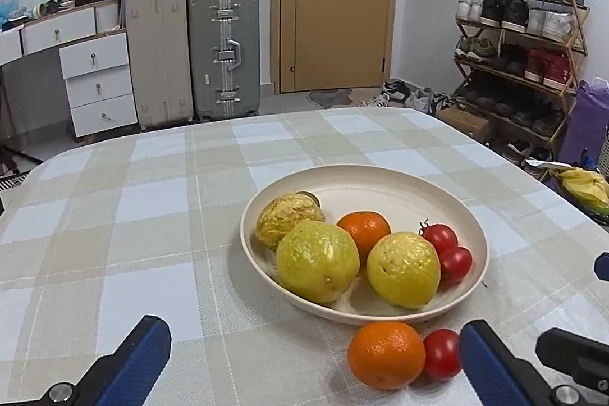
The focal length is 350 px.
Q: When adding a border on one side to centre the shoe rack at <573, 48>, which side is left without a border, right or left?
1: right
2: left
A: 2
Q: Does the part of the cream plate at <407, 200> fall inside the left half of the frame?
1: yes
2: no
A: 2
